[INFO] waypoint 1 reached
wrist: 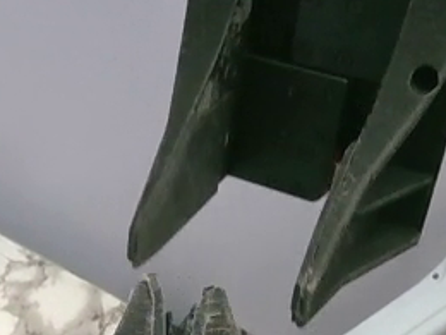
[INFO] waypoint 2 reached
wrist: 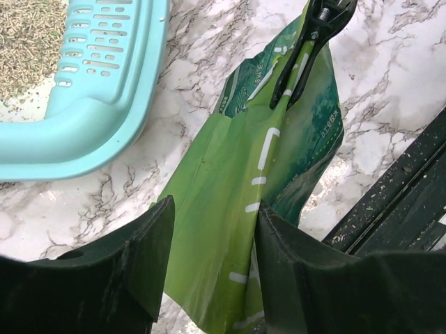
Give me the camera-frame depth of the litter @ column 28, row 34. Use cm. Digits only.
31.0
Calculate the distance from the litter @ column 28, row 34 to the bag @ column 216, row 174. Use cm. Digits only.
31.2
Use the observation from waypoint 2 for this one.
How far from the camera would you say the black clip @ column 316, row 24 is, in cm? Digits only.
13.9
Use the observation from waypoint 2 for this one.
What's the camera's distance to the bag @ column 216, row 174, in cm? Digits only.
15.6
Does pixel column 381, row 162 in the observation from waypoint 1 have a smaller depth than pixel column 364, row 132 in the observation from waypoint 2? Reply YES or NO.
YES.
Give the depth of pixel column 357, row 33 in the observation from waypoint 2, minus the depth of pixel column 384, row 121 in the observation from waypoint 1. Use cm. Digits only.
14.3
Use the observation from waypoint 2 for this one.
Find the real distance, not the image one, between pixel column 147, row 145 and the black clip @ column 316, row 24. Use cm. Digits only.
23.1
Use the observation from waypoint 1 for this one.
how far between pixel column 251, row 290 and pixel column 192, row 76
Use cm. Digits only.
64.6
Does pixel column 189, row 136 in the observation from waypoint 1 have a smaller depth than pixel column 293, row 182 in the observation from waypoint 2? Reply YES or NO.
NO.
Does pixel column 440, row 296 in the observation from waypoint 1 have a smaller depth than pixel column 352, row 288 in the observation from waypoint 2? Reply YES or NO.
NO.
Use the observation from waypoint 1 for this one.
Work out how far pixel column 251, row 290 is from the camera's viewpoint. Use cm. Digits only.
84.1
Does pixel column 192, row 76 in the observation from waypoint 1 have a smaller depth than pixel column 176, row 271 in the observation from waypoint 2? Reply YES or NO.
NO.
